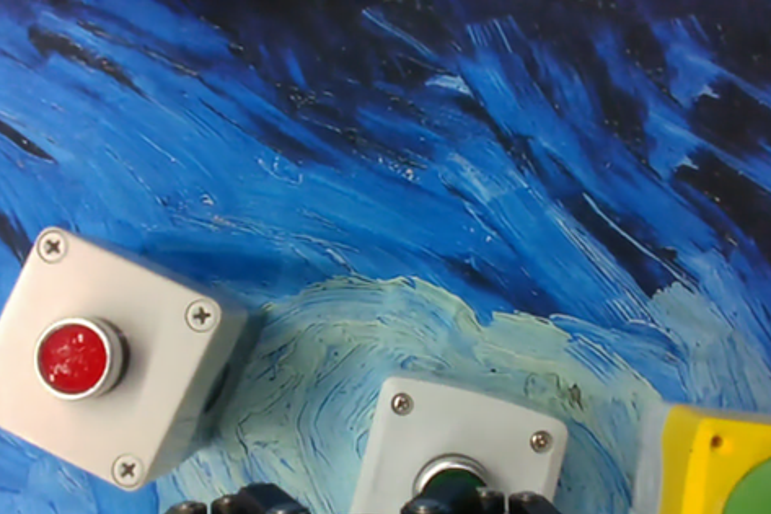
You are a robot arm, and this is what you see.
Would cropping away the left half of the photo leave the small red button @ (72, 350) in it?
[a] no [b] yes
-> [a]
If this image were split down the middle into two tiles, which tile would lack the small red button @ (72, 350), right or left?
[a] left [b] right
-> [b]
